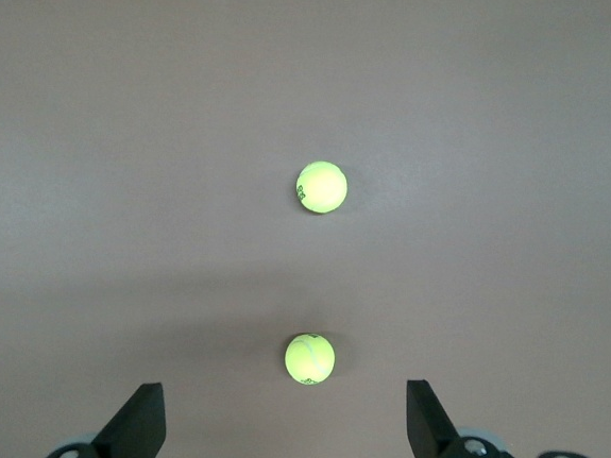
pixel x=511, y=407 distance from viewpoint: 583 mm
pixel x=167, y=9 camera range: 588 mm
pixel x=368, y=135 depth: 584 mm
distance pixel x=401, y=273 to pixel x=573, y=146: 306 mm
